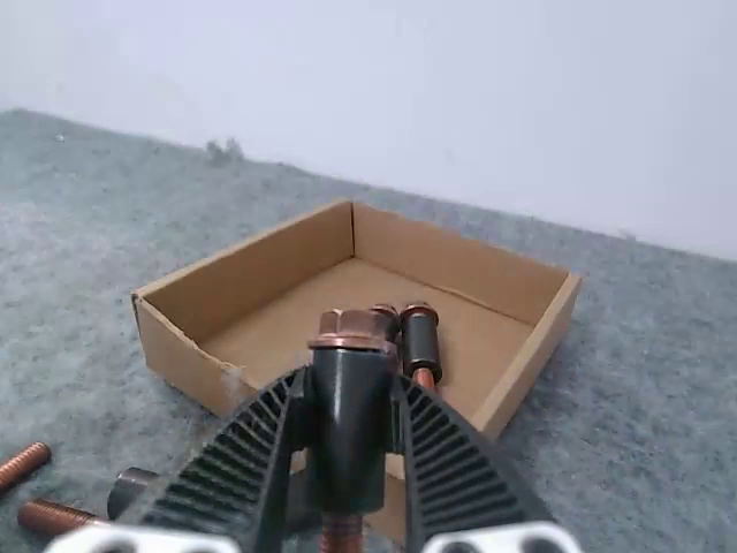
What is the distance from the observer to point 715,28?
314 mm

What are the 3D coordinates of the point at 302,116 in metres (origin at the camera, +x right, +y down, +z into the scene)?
(-0.068, -0.140, 0.456)

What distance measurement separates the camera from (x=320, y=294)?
29.6 cm

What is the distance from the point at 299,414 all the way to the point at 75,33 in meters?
0.568

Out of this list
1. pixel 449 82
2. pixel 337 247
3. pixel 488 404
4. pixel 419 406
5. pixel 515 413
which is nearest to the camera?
pixel 419 406

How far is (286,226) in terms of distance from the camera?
0.277 metres

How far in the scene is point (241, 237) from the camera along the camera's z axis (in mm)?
358

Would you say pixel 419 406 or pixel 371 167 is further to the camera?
pixel 371 167

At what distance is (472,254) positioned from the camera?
287 millimetres

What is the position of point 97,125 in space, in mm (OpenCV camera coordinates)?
(-305, -164, 562)

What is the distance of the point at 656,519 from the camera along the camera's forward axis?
0.618ft

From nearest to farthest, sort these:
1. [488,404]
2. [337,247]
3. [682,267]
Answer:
1. [488,404]
2. [337,247]
3. [682,267]

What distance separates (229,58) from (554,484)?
42.5cm

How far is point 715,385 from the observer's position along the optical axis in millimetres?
254

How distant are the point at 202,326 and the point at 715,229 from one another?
0.345 meters

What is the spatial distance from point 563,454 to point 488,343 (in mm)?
70

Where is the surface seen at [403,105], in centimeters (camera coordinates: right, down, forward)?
(1.9, -13.6, 41.4)

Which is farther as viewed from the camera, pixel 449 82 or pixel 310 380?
pixel 449 82

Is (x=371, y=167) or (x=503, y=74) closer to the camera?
(x=503, y=74)

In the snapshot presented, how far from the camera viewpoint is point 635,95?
347mm

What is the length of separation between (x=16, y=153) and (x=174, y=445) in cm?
41.9

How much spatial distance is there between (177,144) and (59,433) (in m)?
0.379

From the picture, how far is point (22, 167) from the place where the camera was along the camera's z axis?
455 mm
